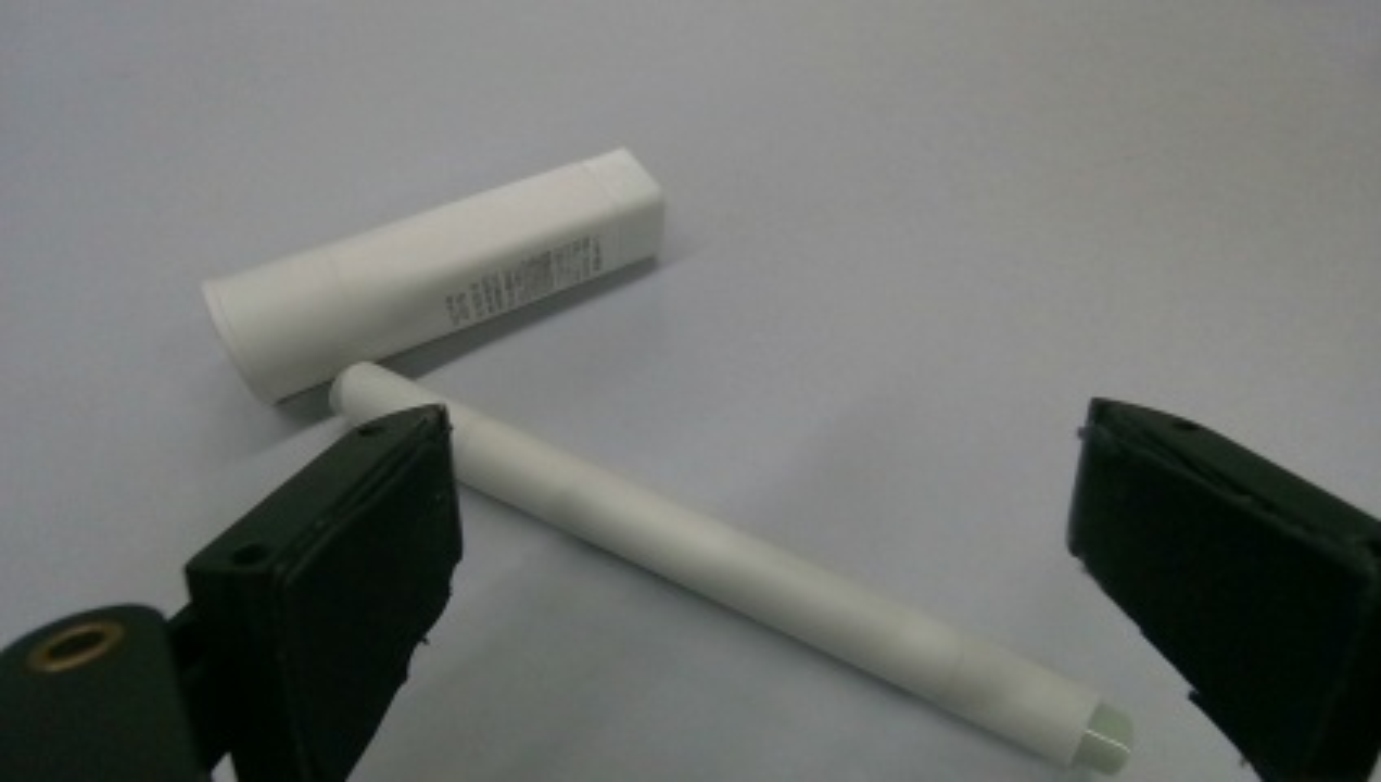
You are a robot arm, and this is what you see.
A straight line from the white tube @ 346,301 to the white stick-like marker @ 962,672 would be 124 mm long.
Edge to edge, the white tube @ 346,301 spans 23 mm.
At its longest, the white tube @ 346,301 measures roughly 87 mm.
